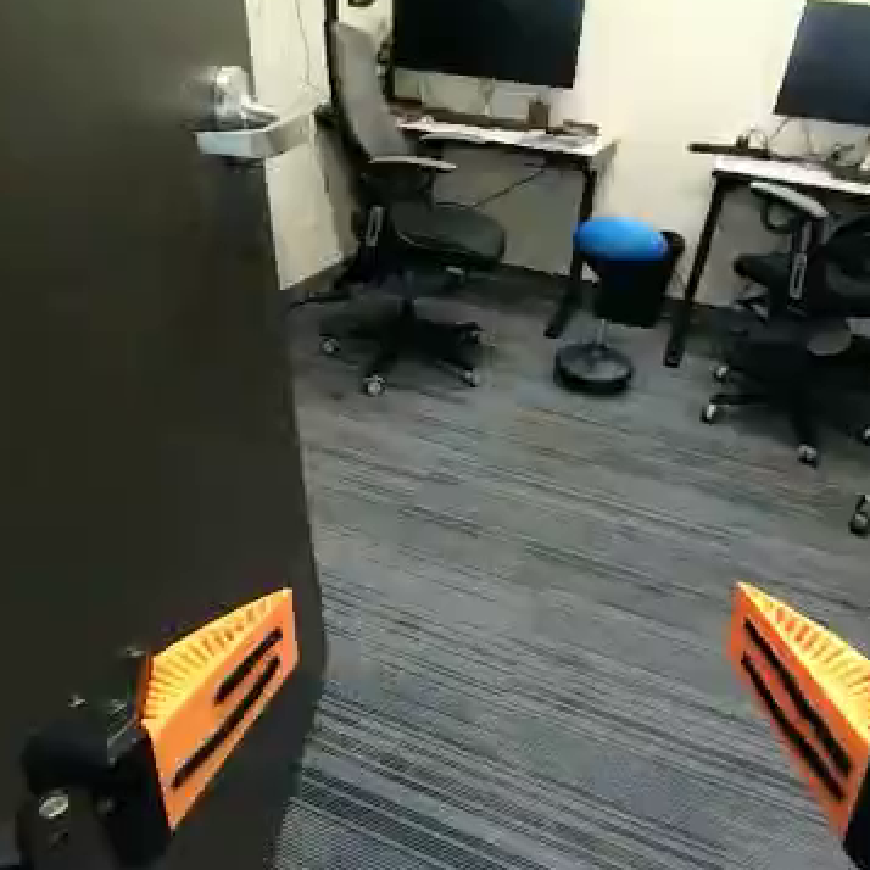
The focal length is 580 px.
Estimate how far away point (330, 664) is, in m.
1.225
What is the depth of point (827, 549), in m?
1.649
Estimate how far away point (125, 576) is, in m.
0.466
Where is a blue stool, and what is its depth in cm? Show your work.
Position in the image: (632, 257)
Edges: (577, 388), (637, 220)
Span in pixels = sqrt((637 - 577)^2 + (388 - 220)^2) = 178 px
Physical span ≈ 62.0 cm
Distance from the camera = focal length * physical span / span in pixels = 580 * 62.0 / 178 = 202.0 cm
